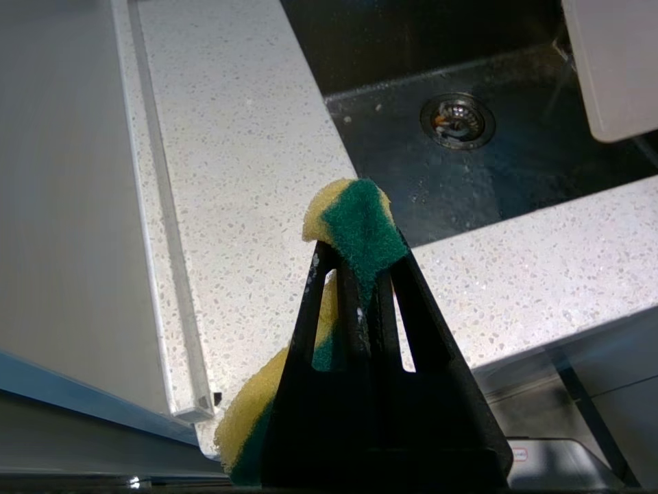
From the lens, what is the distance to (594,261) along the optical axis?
1.172ft

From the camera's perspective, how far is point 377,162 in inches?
25.46

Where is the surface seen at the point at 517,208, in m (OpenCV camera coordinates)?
(0.253, -0.051, 0.608)

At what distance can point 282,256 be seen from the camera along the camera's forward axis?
1.159ft

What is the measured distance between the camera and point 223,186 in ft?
1.260

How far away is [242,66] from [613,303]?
1.305 feet

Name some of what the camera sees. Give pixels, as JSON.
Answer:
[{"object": "sponge", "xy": [353, 223]}]

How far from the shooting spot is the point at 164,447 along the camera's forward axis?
262mm

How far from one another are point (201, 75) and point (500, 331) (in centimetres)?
36.7

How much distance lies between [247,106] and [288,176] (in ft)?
0.310

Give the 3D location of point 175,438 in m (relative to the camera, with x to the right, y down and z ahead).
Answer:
(-0.098, 0.122, 0.276)

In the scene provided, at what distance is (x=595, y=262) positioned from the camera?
35.7 centimetres

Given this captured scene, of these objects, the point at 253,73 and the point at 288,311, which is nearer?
the point at 288,311

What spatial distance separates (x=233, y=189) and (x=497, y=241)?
22.5cm

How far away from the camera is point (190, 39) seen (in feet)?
1.556

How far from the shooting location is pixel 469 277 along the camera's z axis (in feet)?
1.146
